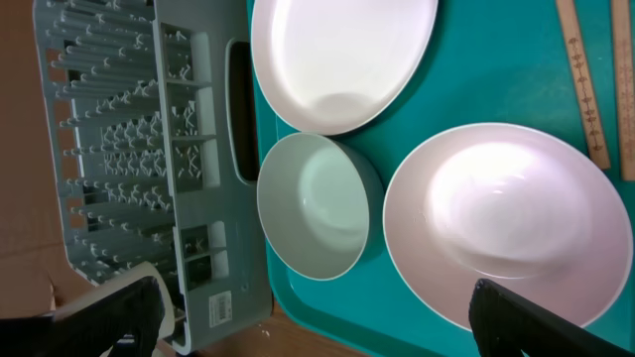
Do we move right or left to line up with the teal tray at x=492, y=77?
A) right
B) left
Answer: A)
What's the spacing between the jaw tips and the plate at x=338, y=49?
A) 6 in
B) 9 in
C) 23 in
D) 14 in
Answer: B)
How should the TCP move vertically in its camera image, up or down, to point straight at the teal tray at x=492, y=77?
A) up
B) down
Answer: A)
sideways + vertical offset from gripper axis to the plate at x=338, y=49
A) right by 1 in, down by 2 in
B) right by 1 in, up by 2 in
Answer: B)
